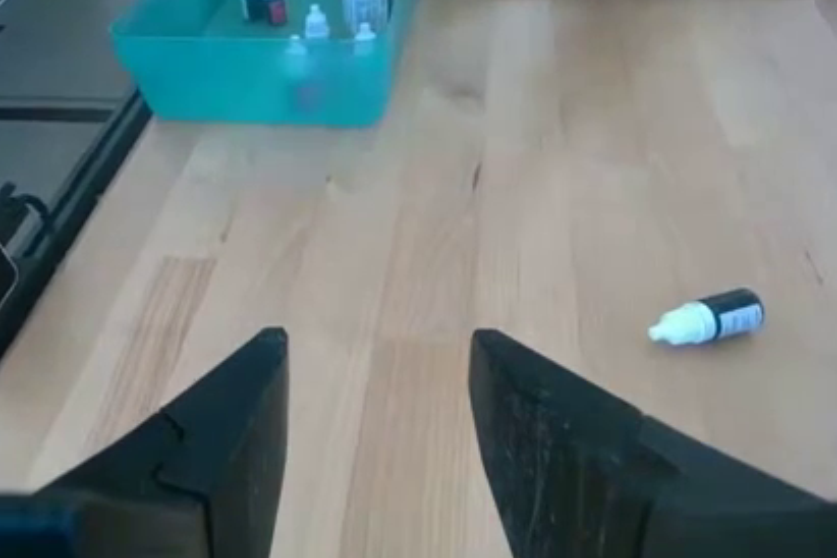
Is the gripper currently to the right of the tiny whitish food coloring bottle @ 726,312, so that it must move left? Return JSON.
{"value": false}

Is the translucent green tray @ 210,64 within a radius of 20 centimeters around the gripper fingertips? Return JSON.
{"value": false}

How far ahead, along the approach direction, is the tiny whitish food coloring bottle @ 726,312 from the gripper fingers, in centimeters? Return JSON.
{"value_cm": 16.7}

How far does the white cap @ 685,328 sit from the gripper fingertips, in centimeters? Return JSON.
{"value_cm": 23.6}

